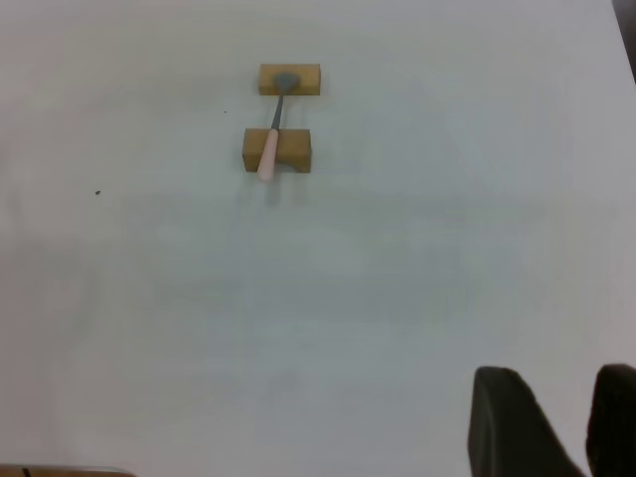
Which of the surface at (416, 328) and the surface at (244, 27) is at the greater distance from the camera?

surface at (244, 27)

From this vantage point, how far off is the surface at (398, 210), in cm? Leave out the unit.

55.4

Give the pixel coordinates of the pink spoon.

(268, 154)

